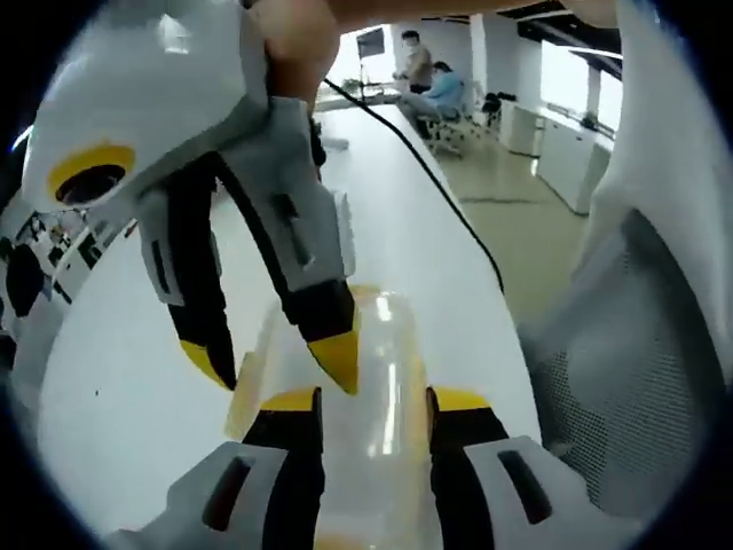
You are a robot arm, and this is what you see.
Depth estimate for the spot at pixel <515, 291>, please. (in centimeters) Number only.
122.5
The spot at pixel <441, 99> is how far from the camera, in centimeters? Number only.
190.0
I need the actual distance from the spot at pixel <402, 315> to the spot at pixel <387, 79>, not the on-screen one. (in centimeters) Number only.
364.0
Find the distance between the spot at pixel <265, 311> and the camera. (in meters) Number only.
0.263
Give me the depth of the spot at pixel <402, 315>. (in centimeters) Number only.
24.4
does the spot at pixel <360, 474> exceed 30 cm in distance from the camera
Nope
